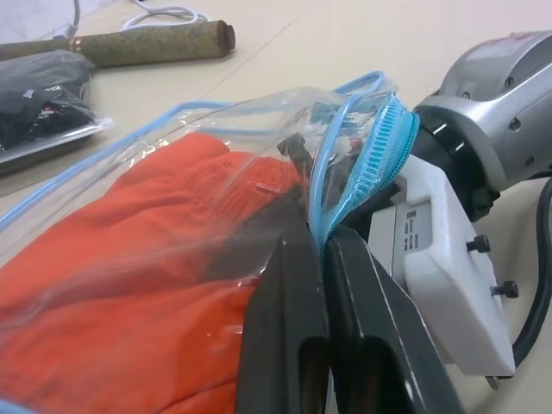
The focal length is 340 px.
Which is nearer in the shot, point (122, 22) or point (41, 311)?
point (41, 311)

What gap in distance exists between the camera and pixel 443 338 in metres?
0.099

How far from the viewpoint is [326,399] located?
0.205ft

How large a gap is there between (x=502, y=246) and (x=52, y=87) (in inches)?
15.21

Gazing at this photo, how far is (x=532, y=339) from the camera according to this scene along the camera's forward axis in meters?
0.155

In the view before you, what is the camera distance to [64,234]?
0.187 meters

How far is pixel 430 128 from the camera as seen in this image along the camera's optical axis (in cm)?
15.8

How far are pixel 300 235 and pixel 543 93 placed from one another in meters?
0.135

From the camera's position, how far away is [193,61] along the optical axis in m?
0.430

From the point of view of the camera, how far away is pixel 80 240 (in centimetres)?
18.1

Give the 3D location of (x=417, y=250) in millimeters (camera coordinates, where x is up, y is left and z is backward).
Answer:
(-12, -40, -97)

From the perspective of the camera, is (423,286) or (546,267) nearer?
(423,286)

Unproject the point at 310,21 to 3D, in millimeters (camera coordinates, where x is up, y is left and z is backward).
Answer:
(264, -49, -475)

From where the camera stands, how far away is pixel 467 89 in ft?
0.512

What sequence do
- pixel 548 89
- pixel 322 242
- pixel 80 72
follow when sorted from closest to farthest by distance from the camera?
pixel 322 242, pixel 548 89, pixel 80 72

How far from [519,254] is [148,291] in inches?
7.98

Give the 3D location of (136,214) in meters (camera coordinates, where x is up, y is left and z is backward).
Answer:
(-0.003, 0.076, -0.184)

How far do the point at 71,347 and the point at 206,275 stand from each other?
0.228ft

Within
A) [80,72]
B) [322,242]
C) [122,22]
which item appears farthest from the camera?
[122,22]

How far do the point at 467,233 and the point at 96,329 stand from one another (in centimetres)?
16.0

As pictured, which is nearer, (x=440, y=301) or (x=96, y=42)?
(x=440, y=301)

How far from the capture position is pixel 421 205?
110 mm

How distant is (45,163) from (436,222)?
354 millimetres
